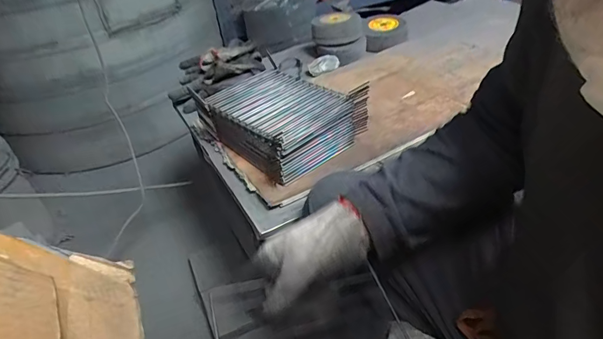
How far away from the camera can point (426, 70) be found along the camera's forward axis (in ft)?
3.40

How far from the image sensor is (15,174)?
116.5 centimetres

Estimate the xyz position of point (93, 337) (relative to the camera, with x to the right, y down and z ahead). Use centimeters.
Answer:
(-12.4, 10.0, 23.7)

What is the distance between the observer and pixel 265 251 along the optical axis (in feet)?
1.42

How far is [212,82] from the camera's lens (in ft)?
3.15

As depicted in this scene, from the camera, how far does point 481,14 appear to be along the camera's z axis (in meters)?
1.22

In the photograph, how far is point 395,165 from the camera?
466 millimetres

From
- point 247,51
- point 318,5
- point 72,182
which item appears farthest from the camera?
point 318,5

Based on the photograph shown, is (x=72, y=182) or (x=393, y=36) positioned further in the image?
(x=72, y=182)

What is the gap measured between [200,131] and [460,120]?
0.58 m

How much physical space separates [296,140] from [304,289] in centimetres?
34.4

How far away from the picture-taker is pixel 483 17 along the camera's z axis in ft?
3.96

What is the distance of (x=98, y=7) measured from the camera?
3.867 feet

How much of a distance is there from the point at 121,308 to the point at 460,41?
1121 millimetres

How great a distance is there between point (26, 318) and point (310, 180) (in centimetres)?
54.1

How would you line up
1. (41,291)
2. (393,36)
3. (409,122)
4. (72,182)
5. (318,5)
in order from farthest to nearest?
(318,5) → (72,182) → (393,36) → (409,122) → (41,291)

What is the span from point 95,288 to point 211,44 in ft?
6.56

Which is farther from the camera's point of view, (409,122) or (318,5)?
(318,5)

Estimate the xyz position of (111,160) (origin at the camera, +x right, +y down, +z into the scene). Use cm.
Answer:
(-77.2, -3.6, 161.2)

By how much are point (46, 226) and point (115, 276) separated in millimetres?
1265

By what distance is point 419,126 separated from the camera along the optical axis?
2.747 feet

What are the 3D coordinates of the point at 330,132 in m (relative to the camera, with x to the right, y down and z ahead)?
(0.054, -0.070, 0.742)

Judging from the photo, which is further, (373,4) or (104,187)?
(373,4)
